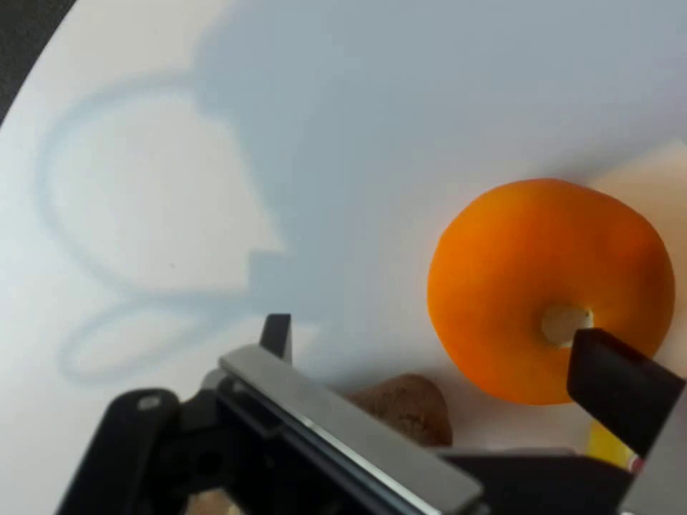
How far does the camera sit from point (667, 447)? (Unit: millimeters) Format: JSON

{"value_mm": 87}

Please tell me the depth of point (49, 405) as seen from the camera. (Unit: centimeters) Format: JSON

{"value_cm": 27.7}

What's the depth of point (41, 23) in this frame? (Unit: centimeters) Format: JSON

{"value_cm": 105.9}

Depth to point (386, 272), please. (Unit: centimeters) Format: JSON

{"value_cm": 22.3}

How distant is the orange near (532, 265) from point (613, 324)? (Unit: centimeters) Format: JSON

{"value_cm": 3.0}

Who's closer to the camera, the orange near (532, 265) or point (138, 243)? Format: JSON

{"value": "orange near (532, 265)"}

